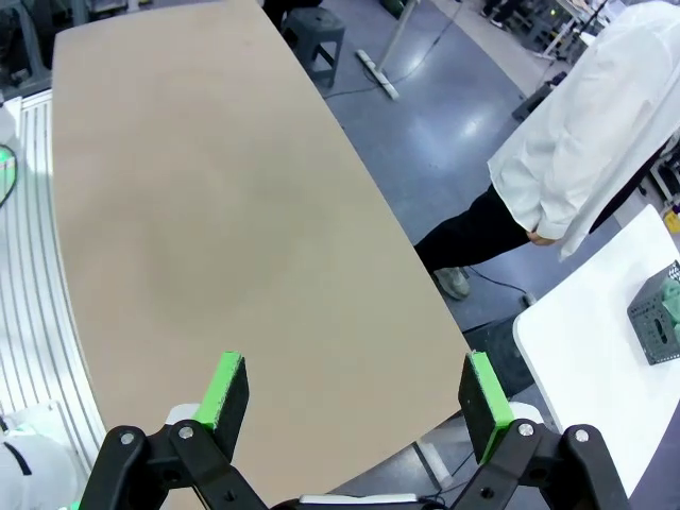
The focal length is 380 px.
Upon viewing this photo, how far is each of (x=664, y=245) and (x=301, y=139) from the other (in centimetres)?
145.4

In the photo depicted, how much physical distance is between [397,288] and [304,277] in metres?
0.168

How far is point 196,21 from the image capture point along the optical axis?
83.3 cm

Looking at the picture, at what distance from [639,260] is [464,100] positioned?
2.019 meters

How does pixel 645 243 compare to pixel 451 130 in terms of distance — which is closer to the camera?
pixel 645 243

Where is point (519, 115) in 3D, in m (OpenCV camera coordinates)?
(1.451, -1.209, 2.745)

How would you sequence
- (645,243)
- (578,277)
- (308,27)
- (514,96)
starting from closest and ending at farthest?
(578,277)
(645,243)
(308,27)
(514,96)

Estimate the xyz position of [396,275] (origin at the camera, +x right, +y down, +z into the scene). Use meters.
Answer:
(0.100, 0.022, 0.685)

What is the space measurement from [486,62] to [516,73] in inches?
16.14

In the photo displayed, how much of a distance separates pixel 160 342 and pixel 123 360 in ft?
0.210

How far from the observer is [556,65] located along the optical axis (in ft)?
12.581

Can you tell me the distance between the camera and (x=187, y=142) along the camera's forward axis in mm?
666

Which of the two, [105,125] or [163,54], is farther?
[163,54]

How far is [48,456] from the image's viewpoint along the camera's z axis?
0.423 m

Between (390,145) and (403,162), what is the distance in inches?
5.17

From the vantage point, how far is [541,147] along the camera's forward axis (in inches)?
33.99

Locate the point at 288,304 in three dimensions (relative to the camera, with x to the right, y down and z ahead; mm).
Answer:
(-83, 64, 599)

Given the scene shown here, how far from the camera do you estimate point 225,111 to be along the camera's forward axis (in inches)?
28.56

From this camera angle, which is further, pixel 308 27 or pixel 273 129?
pixel 308 27

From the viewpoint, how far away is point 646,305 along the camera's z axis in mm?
796

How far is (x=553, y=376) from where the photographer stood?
0.713m

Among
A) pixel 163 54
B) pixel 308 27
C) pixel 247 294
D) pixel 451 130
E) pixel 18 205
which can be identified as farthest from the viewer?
pixel 451 130

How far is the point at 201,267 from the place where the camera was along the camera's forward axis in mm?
579
